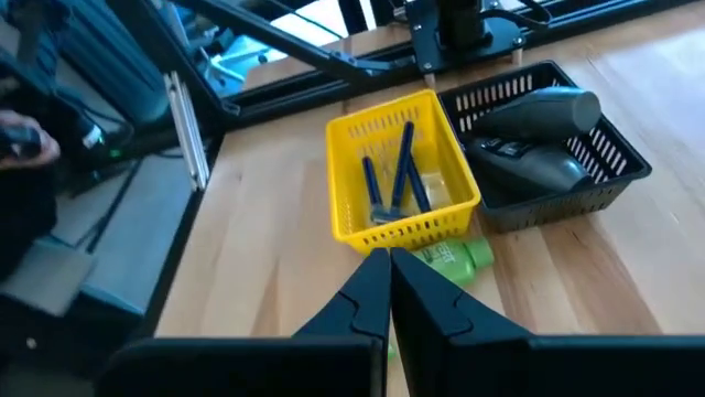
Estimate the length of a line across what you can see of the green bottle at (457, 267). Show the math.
True size ≈ 3.5 cm
Edges: (448, 240), (464, 284)
Size in the image = √((464 - 448)² + (284 - 240)²) = 47 px
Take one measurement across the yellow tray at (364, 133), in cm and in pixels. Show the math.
True size ≈ 11.4 cm
Edges: (329, 199), (463, 155)
Size in the image = √((463 - 329)² + (199 - 155)²) = 141 px
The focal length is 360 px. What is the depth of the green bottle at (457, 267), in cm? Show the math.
Depth = focal length × true size / size in the image = 360 × 3.5 / 47 = 26.8 cm
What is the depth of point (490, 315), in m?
0.06
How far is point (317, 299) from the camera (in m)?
0.31
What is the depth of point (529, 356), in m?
0.04
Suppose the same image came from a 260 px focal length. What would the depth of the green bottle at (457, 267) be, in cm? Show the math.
Depth = focal length × true size / size in the image = 260 × 3.5 / 47 = 19.4 cm
